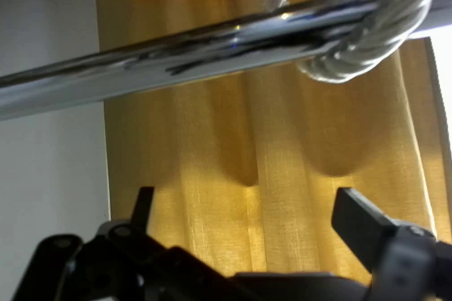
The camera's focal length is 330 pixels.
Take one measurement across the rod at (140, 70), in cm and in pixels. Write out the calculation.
Real size ≈ 2.4 cm
Opposite edges: (135, 44), (145, 89)
Size in pixels = √((145 − 135)² + (89 − 44)²) = 46 px
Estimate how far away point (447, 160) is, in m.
0.788
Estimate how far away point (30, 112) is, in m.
0.199
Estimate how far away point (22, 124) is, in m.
1.432
